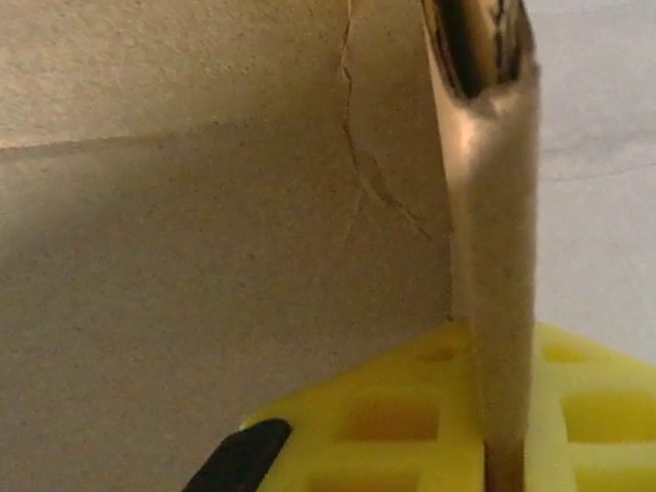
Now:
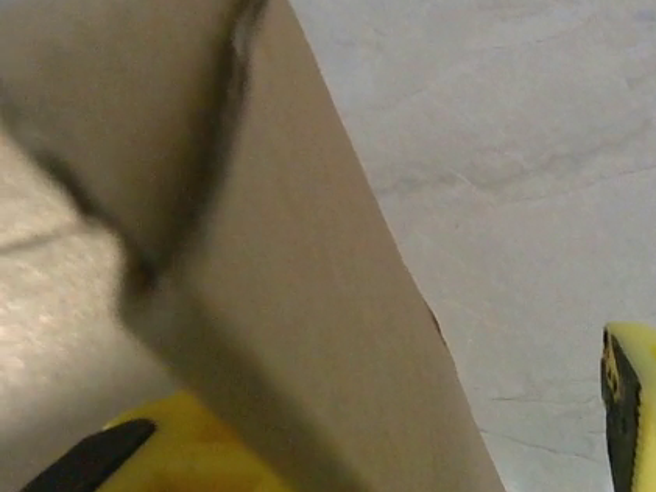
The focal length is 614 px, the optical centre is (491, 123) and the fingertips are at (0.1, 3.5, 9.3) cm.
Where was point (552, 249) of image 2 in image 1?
[573, 237]
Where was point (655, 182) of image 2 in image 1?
out of view
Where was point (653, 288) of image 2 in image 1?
out of view
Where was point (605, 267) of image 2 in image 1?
[626, 262]
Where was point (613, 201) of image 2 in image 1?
[642, 193]
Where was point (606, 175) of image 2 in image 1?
[638, 164]
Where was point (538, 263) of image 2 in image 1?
[557, 250]
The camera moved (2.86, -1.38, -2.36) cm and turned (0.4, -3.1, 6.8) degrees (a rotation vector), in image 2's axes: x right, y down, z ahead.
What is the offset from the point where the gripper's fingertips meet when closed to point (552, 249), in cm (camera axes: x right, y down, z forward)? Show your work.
Same point in image 1: (573, 237)
Lens distortion: small
Corrected for the turn = (573, 237) rotated by (-0.4, 3.1, -6.8) degrees = (621, 230)
Parallax in x = 621 − 552 = 69 px
Pixels from centre = 621 − 491 = 130 px
Depth = (focal length × move right − pixels from centre × move ahead) / parallax = (614 × 2.86 − 130 × (-2.36)) / 69 = (1756.04 − (-306.8)) / 69 = 2062.84 / 69 = 29.9 cm
Right of the camera = (x − centre x) × depth / focal length = (552 − 491) × 29.9 / 614 = 3.0 cm
Down from the camera = (y − centre y) × depth / focal length = (249 − 123) × 29.9 / 614 = 6.1 cm
From the fingertips = (right, down, depth) − fingertips = (3.0, 6.1, 29.9) − (0.1, 3.5, 9.3) = (2.9, 2.6, 20.6) cm
Between the fingers? no
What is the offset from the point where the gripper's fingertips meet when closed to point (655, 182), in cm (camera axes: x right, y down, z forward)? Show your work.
Same point in image 1: out of view, so can't triangulate
Depth ≈ 30.5 cm
Right of the camera = (x − centre x) × depth / focal length = (655 − 491) × 30.5 / 614 = 8.1 cm
Down from the camera = (y − centre y) × depth / focal length = (182 − 123) × 30.5 / 614 = 2.9 cm
From the fingertips = (right, down, depth) − fingertips = (8.1, 2.9, 30.5) − (0.1, 3.5, 9.3) = (8.0, -0.6, 21.2) cm
Between the fingers? no
